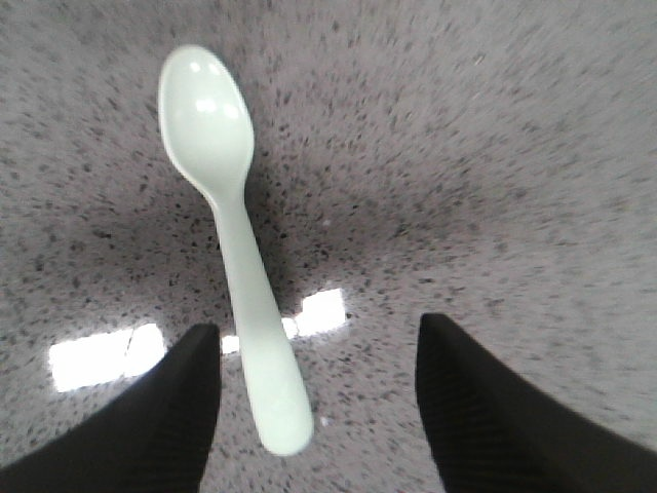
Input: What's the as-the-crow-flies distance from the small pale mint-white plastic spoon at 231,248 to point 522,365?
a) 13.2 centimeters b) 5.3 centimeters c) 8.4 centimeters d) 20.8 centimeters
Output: a
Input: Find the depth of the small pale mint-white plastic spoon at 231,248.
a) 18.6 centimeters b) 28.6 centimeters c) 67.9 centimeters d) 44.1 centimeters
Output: a
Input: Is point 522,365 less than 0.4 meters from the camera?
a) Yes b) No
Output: a
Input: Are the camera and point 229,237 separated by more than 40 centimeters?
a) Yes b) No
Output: b
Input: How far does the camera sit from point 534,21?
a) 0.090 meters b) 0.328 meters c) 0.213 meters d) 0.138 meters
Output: c
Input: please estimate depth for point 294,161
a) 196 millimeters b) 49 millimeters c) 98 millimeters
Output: a
